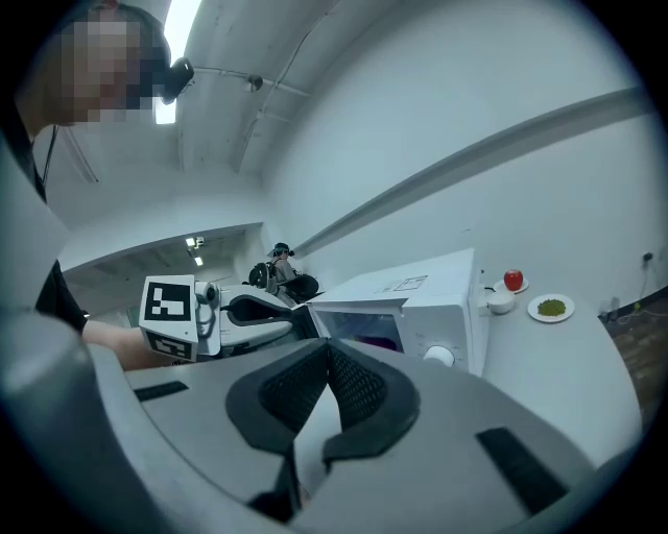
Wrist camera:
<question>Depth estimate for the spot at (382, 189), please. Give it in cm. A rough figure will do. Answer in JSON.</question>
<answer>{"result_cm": 116}</answer>
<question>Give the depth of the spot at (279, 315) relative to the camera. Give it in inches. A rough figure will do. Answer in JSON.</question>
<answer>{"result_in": 9}</answer>
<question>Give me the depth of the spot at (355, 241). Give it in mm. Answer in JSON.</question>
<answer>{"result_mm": 1648}</answer>
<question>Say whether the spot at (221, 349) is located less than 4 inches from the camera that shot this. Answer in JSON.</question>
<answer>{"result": false}</answer>
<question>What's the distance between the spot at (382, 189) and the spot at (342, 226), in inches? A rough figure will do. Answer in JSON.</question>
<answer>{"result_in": 25}</answer>
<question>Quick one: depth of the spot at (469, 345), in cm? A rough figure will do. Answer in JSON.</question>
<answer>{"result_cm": 14}</answer>
